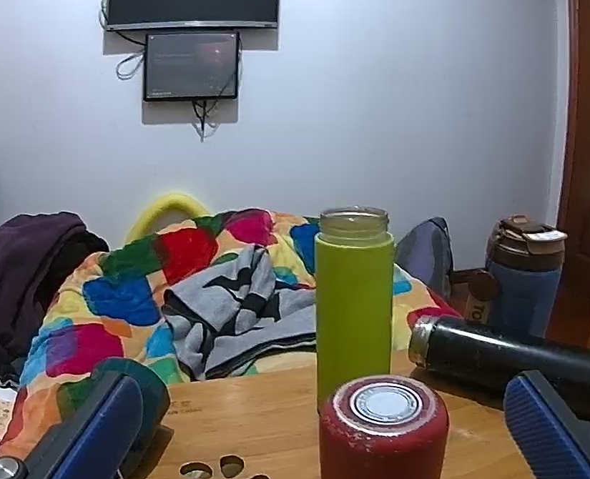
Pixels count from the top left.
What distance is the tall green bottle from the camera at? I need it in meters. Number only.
0.3
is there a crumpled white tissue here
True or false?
False.
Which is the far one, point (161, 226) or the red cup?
point (161, 226)
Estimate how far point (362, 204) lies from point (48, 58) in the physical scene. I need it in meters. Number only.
1.7
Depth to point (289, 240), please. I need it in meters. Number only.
1.1
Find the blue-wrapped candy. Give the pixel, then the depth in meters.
Not visible.
